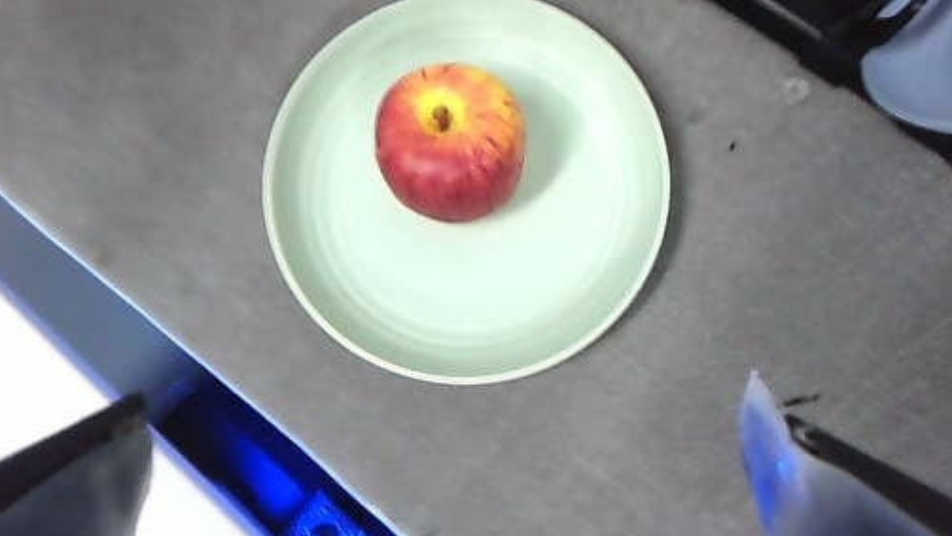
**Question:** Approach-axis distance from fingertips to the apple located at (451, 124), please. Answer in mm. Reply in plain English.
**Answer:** Along where the gripper points, the separation between its tips and the apple located at (451, 124) is 259 millimeters.

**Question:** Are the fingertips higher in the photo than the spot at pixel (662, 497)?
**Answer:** Yes.

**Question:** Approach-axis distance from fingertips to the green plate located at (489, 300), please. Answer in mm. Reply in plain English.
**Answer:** Along where the gripper points, the separation between its tips and the green plate located at (489, 300) is 272 millimeters.

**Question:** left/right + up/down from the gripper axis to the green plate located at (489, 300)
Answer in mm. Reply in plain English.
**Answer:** Aligning the claw with the green plate located at (489, 300) in the tool frame takes 17 millimeters right and 102 millimeters down.

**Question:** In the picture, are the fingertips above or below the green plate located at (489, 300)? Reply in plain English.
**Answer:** In the picture, the fingertips are below the green plate located at (489, 300).

